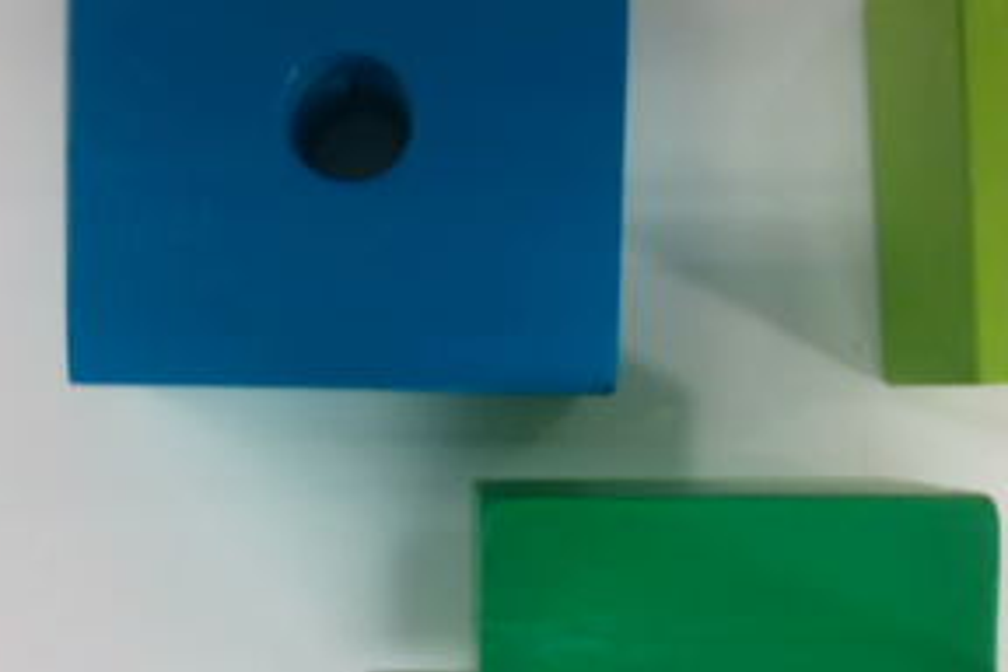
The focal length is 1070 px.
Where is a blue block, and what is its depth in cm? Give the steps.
Pixel: (246, 253)
Endpoints: (71, 195), (621, 195)
Size in pixels = 621 - 71 = 550 px
Actual size ≈ 6.9 cm
Depth = focal length × actual size / size in pixels = 1070 × 6.9 / 550 = 13.4 cm
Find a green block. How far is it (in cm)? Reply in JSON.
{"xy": [838, 603], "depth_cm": 11.8}
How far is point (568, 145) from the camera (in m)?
0.14
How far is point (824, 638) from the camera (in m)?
0.12
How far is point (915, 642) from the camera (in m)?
0.12
